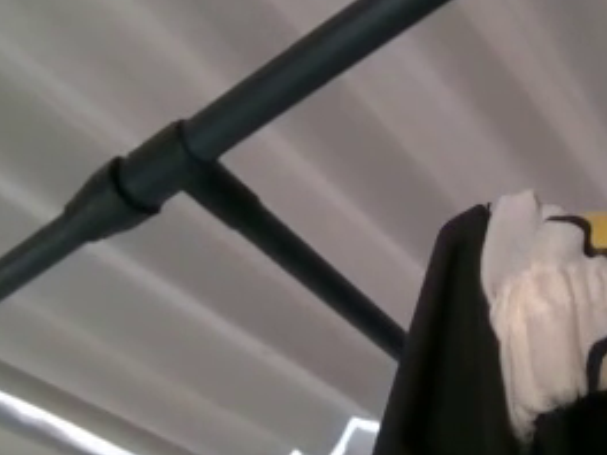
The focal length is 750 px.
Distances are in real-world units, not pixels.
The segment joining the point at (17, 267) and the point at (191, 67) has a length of sixty-six centimetres.
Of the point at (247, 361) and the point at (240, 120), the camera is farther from the point at (247, 361).
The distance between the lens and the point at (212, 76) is one hundred four centimetres.
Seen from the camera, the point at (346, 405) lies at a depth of one hundred fifty-seven centimetres.
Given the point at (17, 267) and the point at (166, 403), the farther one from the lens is the point at (166, 403).
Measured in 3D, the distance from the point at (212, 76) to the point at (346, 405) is eighty-one centimetres.
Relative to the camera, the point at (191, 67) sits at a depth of one hundred three centimetres.
